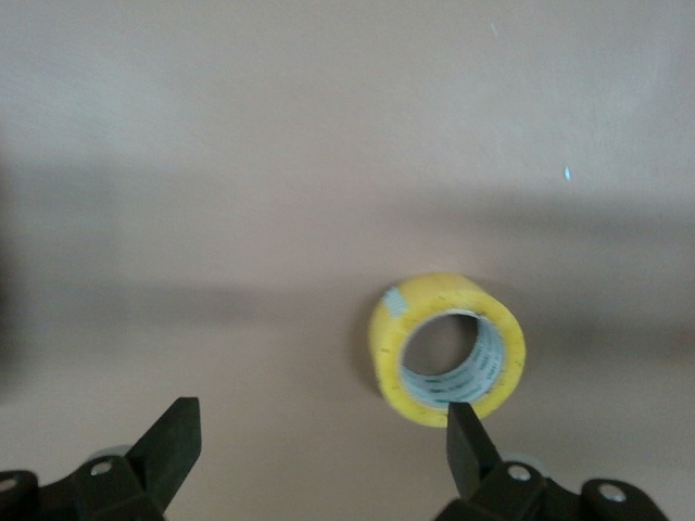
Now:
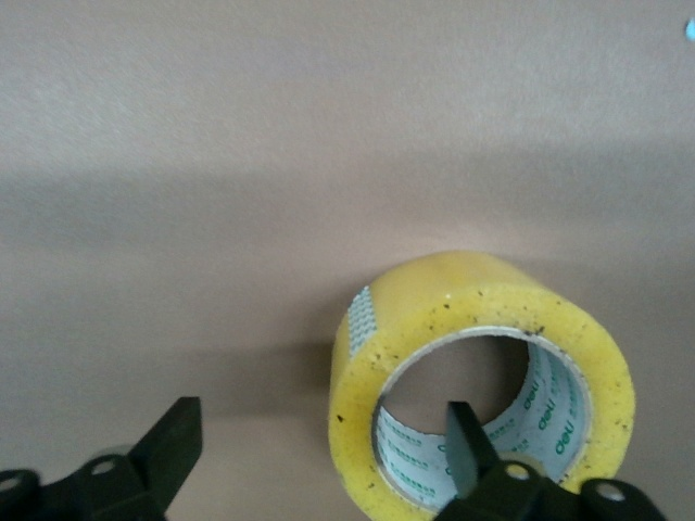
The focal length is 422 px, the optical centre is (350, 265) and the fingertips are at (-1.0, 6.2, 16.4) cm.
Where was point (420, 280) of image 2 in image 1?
[427, 285]
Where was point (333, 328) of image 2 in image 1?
[371, 308]
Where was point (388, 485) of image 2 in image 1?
[405, 385]
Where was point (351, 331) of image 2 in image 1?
[387, 309]
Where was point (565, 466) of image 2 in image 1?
[491, 383]
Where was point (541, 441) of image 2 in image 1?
[480, 375]
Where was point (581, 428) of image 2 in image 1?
[500, 365]
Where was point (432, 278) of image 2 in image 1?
[433, 284]
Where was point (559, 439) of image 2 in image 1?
[489, 372]
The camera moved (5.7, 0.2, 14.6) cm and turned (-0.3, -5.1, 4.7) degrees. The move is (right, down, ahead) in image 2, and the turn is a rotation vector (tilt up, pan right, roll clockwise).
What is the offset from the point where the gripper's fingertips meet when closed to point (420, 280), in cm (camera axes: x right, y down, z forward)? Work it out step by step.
Match in image 1: (427, 285)
Lens distortion: small
With the camera's turn undone = (427, 285) rotated by (0.3, 5.1, -4.7) degrees = (468, 275)
Shift in x = 468 - 420 = 48 px
Pixels from centre = 468 - 350 = 118 px
Depth = (focal length * move right - pixels from centre * move ahead) / shift = (422 * 5.7 - 118 * 14.6) / 48 = (2405.4 - 1722.8) / 48 = 682.6 / 48 = 14.2 cm
Right of the camera = (x - centre x) * depth / focal length = (420 - 350) * 14.2 / 422 = 2.4 cm
Down from the camera = (y - centre y) * depth / focal length = (280 - 265) * 14.2 / 422 = 0.5 cm
Offset = (right, down, depth) - fingertips = (2.4, 0.5, 14.2) - (-1.0, 6.2, 16.4) = (3.4, -5.7, -2.2) cm
Between the fingers? no
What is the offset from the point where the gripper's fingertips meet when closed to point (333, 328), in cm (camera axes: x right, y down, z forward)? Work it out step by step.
Match in image 1: (371, 308)
Lens distortion: small
With the camera's turn undone = (371, 308) rotated by (0.3, 5.1, -4.7) degrees = (412, 303)
Shift in x = 412 - 333 = 79 px
Pixels from centre = 412 - 350 = 62 px
Depth = (focal length * move right - pixels from centre * move ahead) / shift = (422 * 5.7 - 62 * 14.6) / 79 = (2405.4 - 905.2) / 79 = 1500.2 / 79 = 19.0 cm
Right of the camera = (x - centre x) * depth / focal length = (333 - 350) * 19.0 / 422 = -0.8 cm
Down from the camera = (y - centre y) * depth / focal length = (328 - 265) * 19.0 / 422 = 2.8 cm
Offset = (right, down, depth) - fingertips = (-0.8, 2.8, 19.0) - (-1.0, 6.2, 16.4) = (0.2, -3.4, 2.6) cm
Between the fingers? no
